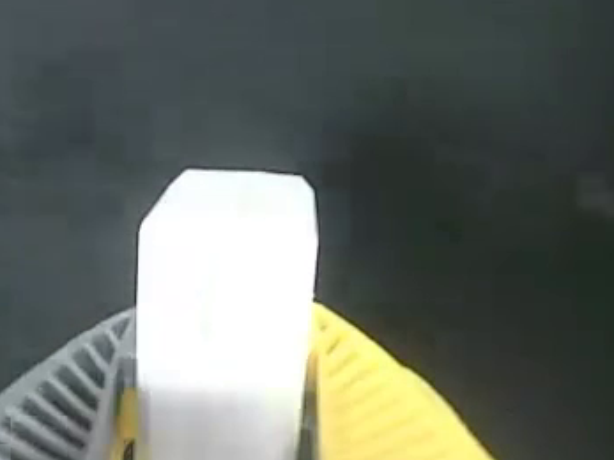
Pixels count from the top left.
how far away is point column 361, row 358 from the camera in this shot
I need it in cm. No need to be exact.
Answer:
12 centimetres
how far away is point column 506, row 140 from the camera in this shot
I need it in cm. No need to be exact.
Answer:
18 centimetres
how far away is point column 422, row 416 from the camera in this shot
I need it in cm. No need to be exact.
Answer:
11 centimetres
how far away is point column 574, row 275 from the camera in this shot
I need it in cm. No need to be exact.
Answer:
19 centimetres
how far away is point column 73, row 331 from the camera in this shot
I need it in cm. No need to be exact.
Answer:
18 centimetres
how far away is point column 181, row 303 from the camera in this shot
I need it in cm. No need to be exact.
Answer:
10 centimetres
